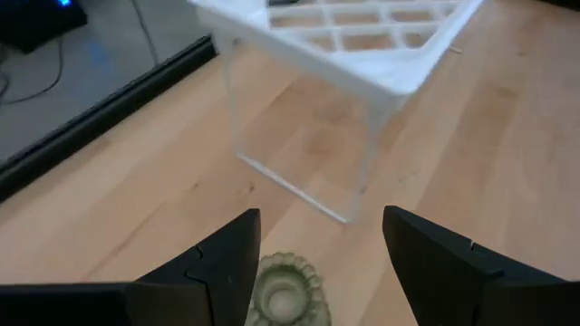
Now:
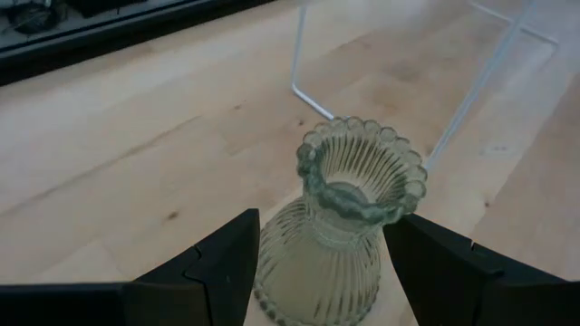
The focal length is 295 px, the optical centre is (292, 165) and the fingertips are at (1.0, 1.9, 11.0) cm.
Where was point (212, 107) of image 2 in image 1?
[174, 190]
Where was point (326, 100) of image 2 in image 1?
[270, 160]
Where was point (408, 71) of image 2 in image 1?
[337, 112]
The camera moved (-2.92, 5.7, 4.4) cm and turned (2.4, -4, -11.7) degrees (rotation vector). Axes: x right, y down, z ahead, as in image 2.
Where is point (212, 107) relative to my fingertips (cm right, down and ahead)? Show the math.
Match in image 1: (174, 190)
Lens distortion: small
Without the rotation = (174, 190) rotated by (-2.4, 4, 11.7) degrees = (193, 180)
Disparity in y = 180 - 107 = 73 px
Pixels from centre = 180 - 165 = 15 px
Depth = (focal length * move down - pixels from centre * move ahead) / disparity = (295 * 5.7 - 15 * 4.4) / 73 = (1681.5 - 66) / 73 = 1615.5 / 73 = 22.1 cm
Right of the camera = (x - centre x) * depth / focal length = (212 - 292) * 22.1 / 295 = -6.0 cm
Down from the camera = (y - centre y) * depth / focal length = (107 - 165) * 22.1 / 295 = -4.3 cm
Offset = (right, down, depth) - fingertips = (-6.0, -4.3, 22.1) - (1.0, 1.9, 11.0) = (-7.0, -6.2, 11.1) cm
Between the fingers? no
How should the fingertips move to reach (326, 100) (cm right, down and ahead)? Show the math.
Match in image 1: (270, 160)
Lens distortion: small
Without the rotation = (270, 160) rotated by (-2.4, 4, 11.7) degrees = (291, 170)
Disparity in y = 170 - 100 = 70 px
Pixels from centre = 170 - 165 = 5 px
Depth = (focal length * move down - pixels from centre * move ahead) / disparity = (295 * 5.7 - 5 * 4.4) / 70 = (1681.5 - 22) / 70 = 1659.5 / 70 = 23.7 cm
Right of the camera = (x - centre x) * depth / focal length = (326 - 292) * 23.7 / 295 = 2.7 cm
Down from the camera = (y - centre y) * depth / focal length = (100 - 165) * 23.7 / 295 = -5.2 cm
Offset = (right, down, depth) - fingertips = (2.7, -5.2, 23.7) - (1.0, 1.9, 11.0) = (1.7, -7.1, 12.7) cm
Between the fingers? no
